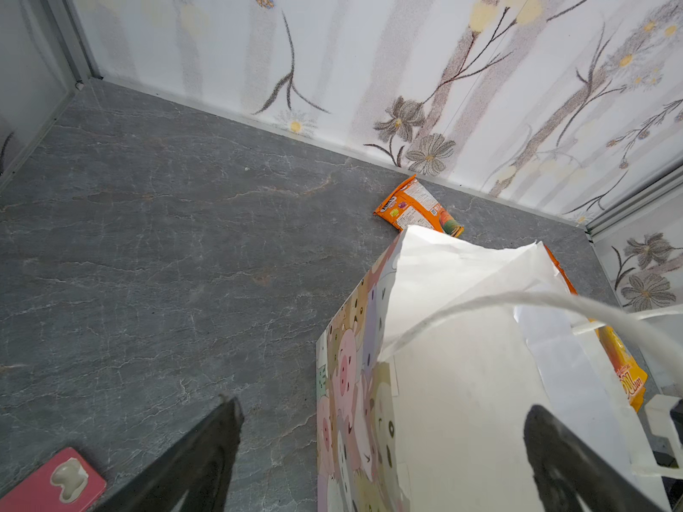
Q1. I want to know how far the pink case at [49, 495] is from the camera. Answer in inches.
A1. 9.0

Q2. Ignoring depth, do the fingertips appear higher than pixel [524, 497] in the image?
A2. yes

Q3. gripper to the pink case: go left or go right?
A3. left

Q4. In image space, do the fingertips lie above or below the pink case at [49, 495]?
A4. above

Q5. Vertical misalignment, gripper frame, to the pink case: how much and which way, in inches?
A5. down 7.0

